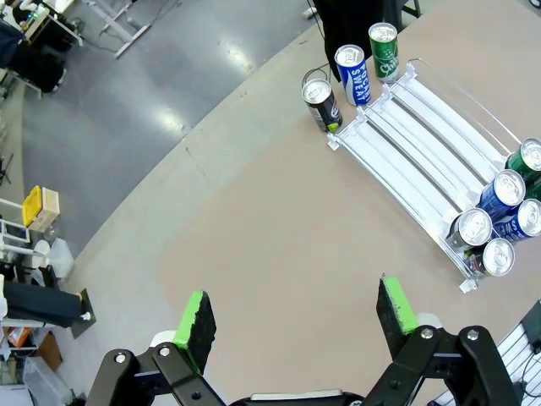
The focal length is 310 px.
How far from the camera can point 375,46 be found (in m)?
0.481

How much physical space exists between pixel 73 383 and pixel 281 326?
7.894ft

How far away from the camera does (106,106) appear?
2365mm

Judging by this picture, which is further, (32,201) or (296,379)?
(32,201)

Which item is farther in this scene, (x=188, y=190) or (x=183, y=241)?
(x=188, y=190)

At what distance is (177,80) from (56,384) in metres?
2.651

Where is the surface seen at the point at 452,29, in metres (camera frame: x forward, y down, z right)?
(0.541, -0.417, 0.429)

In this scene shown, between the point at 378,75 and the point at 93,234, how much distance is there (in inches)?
86.25

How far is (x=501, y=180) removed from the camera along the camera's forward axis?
0.334 meters

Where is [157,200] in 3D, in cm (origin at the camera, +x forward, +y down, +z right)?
(185.5, -4.3, -71.5)

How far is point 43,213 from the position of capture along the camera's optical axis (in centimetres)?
217.6

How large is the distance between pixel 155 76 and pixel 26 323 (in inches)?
86.89

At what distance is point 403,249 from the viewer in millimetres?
496

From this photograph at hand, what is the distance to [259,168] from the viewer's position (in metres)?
0.631

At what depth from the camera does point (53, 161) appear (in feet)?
8.372

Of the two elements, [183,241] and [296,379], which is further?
[183,241]

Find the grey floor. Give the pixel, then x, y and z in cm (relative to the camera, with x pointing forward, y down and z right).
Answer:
[169, 128], at (197.7, -53.9, -69.1)

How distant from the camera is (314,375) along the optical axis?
1.634ft
